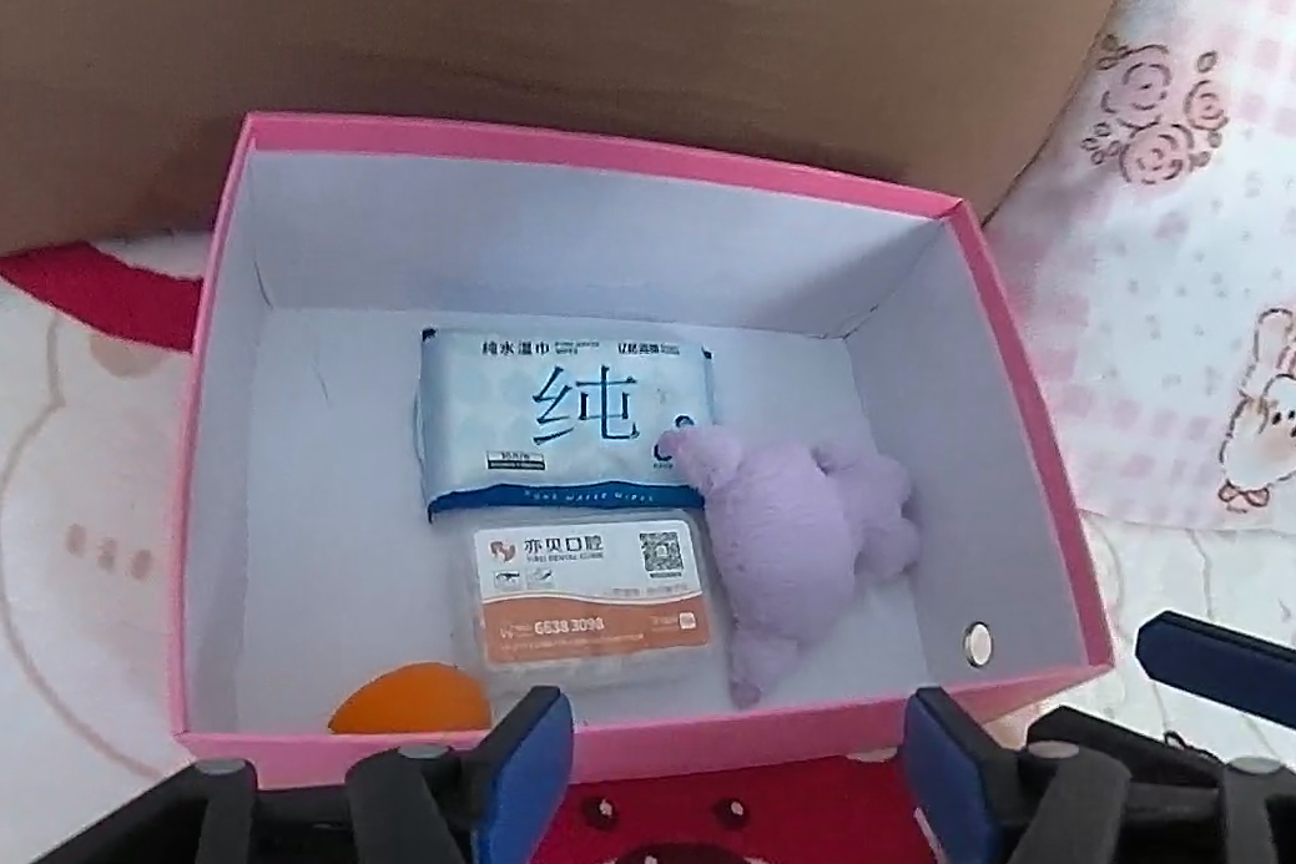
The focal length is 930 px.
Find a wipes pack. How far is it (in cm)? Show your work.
Position in the image: (569, 420)
Opposite edges: (417, 422), (709, 422)
Size in the image = 709 - 417 = 292 px
Physical size ~ 11.5 cm
Depth = focal length * physical size / size in the image = 930 * 11.5 / 292 = 36.6 cm
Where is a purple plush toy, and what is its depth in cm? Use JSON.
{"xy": [808, 530], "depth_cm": 34.8}
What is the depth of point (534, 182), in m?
0.318
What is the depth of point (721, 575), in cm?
35.9
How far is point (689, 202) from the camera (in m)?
0.342
